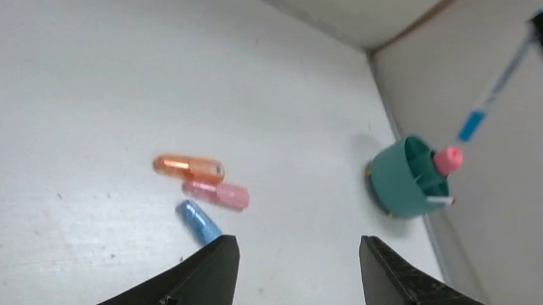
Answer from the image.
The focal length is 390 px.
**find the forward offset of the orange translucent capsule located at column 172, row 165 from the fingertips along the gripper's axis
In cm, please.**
23.2 cm

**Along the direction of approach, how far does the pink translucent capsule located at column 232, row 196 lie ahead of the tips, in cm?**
23.1 cm

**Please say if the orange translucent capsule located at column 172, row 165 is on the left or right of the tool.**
Left

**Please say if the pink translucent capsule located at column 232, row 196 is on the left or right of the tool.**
Left

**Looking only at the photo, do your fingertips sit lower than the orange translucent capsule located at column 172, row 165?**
Yes

